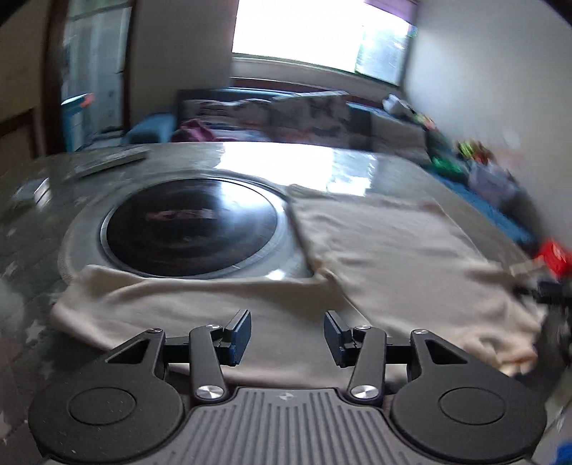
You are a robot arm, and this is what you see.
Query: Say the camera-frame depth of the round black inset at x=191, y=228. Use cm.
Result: approx. 29.2 cm
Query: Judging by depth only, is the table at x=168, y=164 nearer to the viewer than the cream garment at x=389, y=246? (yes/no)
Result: no
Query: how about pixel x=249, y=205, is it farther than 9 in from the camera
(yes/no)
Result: yes
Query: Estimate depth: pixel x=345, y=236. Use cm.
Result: approx. 31.0 cm
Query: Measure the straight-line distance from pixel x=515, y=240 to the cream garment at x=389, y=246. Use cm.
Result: approx. 155.7 cm
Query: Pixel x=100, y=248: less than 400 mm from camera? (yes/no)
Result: yes
